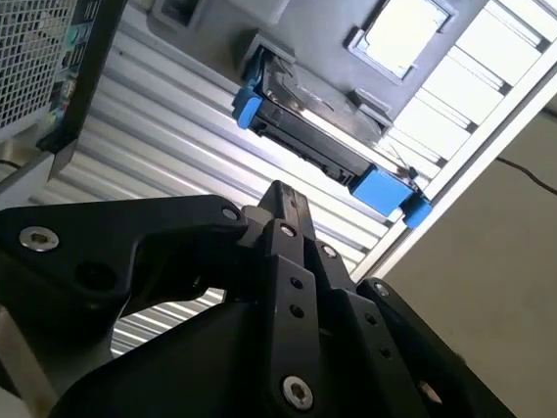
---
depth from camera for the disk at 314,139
Approximately 19.7 centimetres.

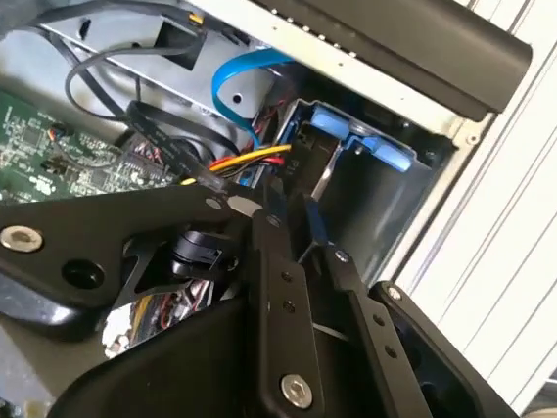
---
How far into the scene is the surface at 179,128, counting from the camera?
Approximately 30.4 centimetres.

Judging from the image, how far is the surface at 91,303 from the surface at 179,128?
Approximately 25.7 centimetres.

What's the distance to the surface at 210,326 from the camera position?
Approximately 7.7 centimetres.

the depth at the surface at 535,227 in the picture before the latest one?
Approximately 132.0 centimetres.

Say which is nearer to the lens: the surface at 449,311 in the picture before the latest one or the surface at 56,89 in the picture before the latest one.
The surface at 56,89 in the picture before the latest one.

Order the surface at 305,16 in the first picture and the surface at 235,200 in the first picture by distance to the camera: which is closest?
The surface at 305,16 in the first picture.

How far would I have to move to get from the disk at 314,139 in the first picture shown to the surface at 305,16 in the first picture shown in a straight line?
Approximately 15.3 centimetres.

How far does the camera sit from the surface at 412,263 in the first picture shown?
Approximately 140.1 centimetres.

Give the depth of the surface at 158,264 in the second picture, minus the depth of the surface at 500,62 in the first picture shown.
-22.5 centimetres.

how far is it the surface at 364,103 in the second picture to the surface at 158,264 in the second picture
Approximately 11.4 centimetres.

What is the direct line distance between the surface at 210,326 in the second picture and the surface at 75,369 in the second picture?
Approximately 2.5 centimetres.

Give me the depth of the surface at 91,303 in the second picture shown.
Approximately 6.3 centimetres.

